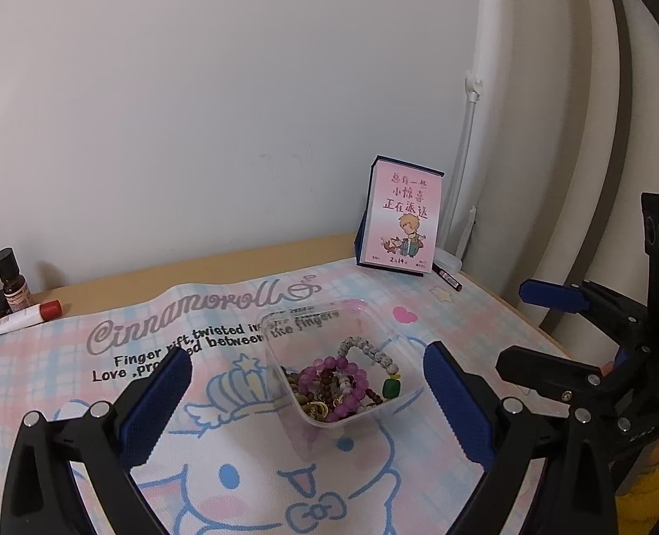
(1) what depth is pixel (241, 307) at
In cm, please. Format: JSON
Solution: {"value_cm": 29.8}
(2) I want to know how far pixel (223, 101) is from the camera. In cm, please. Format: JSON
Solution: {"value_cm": 29.8}
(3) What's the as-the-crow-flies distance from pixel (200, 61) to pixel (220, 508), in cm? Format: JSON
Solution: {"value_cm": 43.3}
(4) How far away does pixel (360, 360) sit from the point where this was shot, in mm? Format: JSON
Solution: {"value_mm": 269}
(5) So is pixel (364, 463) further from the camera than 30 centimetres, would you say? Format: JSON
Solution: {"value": false}
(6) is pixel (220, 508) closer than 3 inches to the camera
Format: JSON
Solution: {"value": false}
